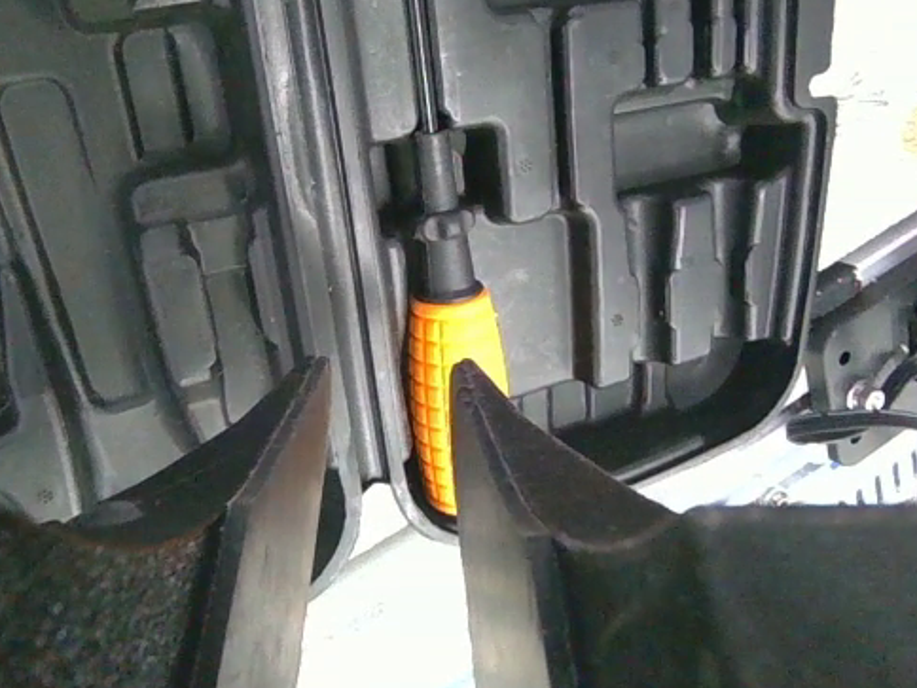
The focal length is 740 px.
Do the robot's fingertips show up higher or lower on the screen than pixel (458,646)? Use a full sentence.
The robot's fingertips are higher in the image.
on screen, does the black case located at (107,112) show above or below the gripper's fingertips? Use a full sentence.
In the frame, the black case located at (107,112) is above the gripper's fingertips.
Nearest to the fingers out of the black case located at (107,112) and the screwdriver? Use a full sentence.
When the black case and the screwdriver are compared by distance to the fingertips, the closer is the screwdriver.
